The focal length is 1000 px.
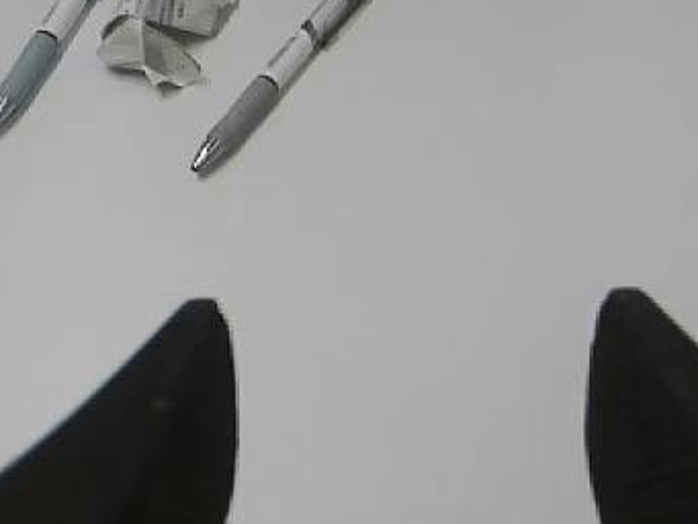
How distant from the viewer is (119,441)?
0.296ft

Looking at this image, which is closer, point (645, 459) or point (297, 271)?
point (645, 459)

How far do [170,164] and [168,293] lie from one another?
0.203 ft

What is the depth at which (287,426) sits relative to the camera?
0.363 m

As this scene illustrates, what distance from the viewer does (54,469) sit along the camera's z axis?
3.40 inches

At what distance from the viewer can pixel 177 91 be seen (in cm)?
44.6

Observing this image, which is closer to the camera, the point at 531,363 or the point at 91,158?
the point at 531,363

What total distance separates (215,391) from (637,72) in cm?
38.0

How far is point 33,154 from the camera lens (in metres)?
0.429

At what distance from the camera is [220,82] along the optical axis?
449mm

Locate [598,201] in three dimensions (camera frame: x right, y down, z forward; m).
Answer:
(0.104, -0.025, 0.410)

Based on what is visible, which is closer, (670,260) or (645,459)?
(645,459)

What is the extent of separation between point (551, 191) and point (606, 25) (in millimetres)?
105

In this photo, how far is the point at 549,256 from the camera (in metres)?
0.397

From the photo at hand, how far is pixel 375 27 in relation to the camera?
0.466 metres

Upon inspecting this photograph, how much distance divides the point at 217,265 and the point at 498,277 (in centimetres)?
11.0

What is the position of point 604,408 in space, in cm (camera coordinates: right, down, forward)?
(2.9, 1.6, 11.3)

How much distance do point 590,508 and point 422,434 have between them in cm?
6.2

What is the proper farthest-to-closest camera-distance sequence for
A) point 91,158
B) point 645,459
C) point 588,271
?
1. point 91,158
2. point 588,271
3. point 645,459

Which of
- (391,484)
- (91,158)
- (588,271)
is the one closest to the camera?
(391,484)

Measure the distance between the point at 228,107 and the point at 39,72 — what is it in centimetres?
8.6

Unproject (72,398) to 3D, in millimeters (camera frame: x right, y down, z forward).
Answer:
(-97, 47, 372)

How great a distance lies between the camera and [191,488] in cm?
10.3
